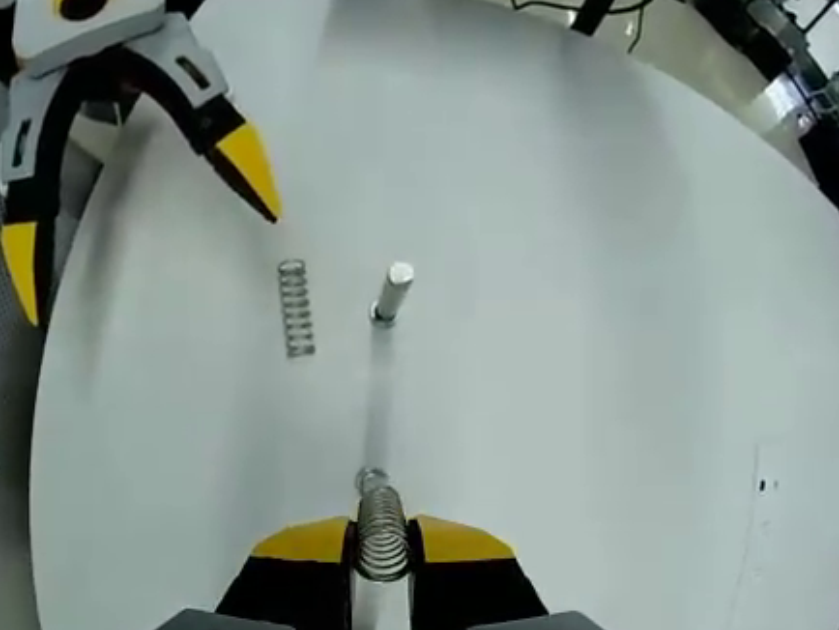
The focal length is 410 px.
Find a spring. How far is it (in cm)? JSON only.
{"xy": [294, 277], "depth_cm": 22.5}
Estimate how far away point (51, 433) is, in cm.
19.2
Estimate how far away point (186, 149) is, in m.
0.24
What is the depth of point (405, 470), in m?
0.21
